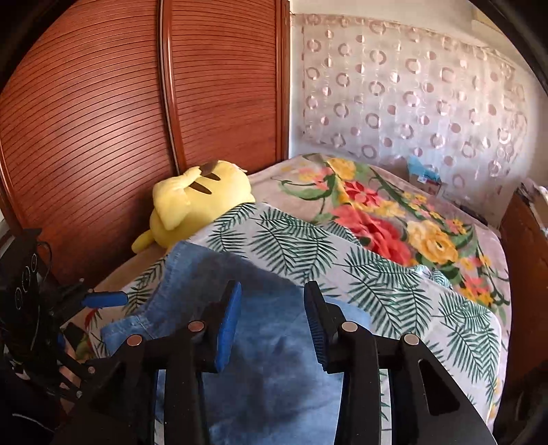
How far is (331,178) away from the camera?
1100mm

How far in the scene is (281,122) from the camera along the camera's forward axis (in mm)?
1080

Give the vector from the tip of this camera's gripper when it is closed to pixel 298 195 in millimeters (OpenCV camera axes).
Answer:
(132, -234, 855)

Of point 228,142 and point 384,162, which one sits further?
point 384,162

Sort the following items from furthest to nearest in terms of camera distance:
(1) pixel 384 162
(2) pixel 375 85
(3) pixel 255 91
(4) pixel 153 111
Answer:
(1) pixel 384 162
(2) pixel 375 85
(3) pixel 255 91
(4) pixel 153 111

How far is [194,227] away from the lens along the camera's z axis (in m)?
0.57

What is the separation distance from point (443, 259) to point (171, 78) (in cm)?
125.1

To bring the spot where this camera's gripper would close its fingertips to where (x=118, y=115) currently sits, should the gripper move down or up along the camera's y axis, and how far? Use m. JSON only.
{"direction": "up", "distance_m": 0.380}

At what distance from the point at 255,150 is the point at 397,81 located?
4.625 feet

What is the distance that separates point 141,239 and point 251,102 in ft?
2.40

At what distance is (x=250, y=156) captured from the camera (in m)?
0.99

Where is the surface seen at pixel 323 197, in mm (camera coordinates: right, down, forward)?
(249, -189, 976)

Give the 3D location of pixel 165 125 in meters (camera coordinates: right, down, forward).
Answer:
(-0.337, -0.359, 0.562)

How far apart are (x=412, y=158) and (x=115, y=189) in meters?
2.06

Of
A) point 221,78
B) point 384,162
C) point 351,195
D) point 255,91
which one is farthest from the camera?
point 384,162

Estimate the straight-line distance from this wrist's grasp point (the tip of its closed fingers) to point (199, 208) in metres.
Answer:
0.52

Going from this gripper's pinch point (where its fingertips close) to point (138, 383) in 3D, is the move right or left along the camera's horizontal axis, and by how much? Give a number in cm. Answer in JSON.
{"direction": "left", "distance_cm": 4.5}

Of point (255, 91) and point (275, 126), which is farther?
point (275, 126)

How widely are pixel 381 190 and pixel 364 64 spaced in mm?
1208

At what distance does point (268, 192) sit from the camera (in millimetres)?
999

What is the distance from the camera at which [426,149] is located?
136.4 cm

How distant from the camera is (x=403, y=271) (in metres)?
0.30

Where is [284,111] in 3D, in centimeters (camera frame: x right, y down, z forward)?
(7.8, -70.6, 104.7)

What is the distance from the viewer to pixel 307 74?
5.152 feet

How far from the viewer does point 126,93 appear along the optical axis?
1.305ft

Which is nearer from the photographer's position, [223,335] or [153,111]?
[223,335]

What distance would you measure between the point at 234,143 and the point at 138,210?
49.1cm
